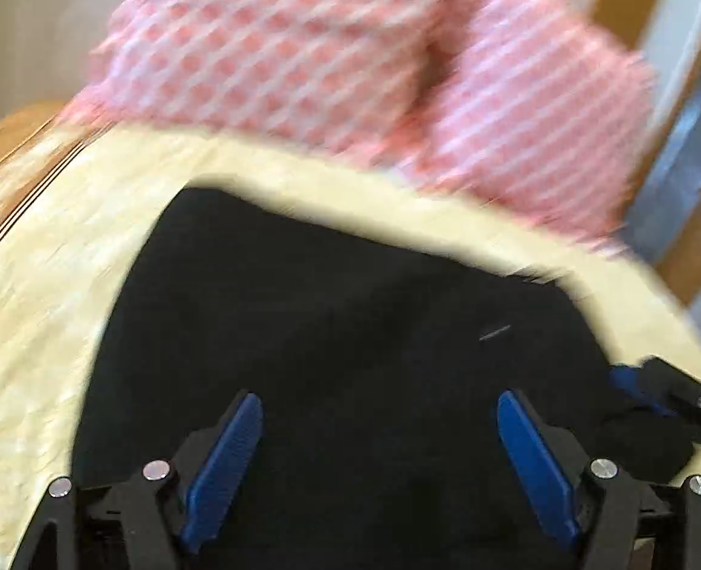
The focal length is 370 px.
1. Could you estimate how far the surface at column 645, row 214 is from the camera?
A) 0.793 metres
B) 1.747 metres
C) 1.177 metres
C
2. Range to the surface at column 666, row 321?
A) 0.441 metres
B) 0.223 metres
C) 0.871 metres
A
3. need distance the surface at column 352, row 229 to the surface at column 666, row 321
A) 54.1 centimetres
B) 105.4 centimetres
A
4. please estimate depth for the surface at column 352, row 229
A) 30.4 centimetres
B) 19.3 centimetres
A
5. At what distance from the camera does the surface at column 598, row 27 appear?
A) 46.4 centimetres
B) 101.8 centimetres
A
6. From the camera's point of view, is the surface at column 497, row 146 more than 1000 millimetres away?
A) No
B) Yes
A
